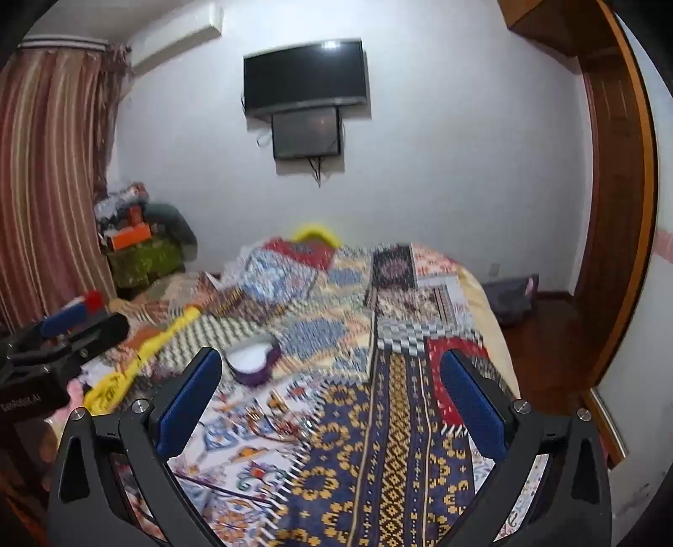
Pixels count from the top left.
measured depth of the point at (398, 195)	146 centimeters
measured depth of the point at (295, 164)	147 centimeters
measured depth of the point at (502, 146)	120 centimeters
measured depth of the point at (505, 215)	138 centimeters
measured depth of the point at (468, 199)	139 centimeters
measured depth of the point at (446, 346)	41 centimeters
